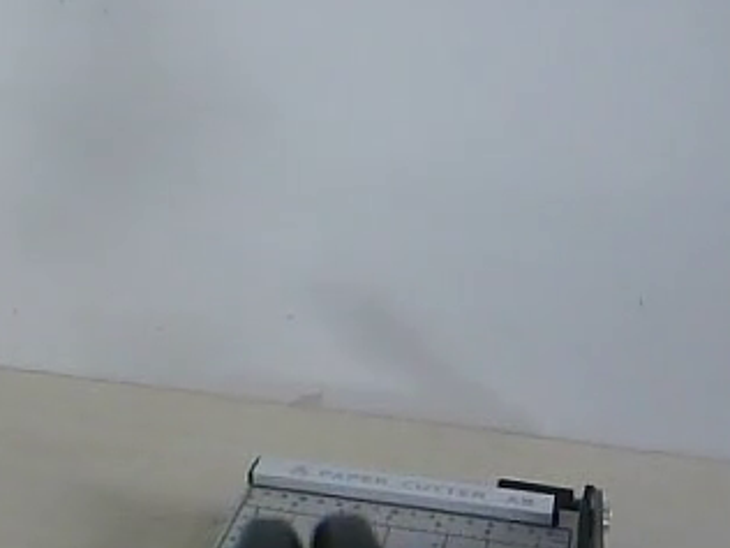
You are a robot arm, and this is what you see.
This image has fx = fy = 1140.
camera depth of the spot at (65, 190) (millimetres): 765
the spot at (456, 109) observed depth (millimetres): 676
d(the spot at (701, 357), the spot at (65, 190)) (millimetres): 424
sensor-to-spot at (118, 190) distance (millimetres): 755
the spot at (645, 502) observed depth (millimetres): 676
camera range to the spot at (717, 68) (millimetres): 631
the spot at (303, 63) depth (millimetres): 689
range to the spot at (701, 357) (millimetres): 696
